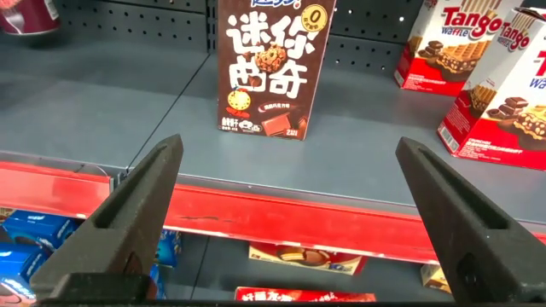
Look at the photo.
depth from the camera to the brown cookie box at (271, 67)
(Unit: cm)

21.9 cm

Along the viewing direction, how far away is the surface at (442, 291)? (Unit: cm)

51.9 cm

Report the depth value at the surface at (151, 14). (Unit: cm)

40.9 cm

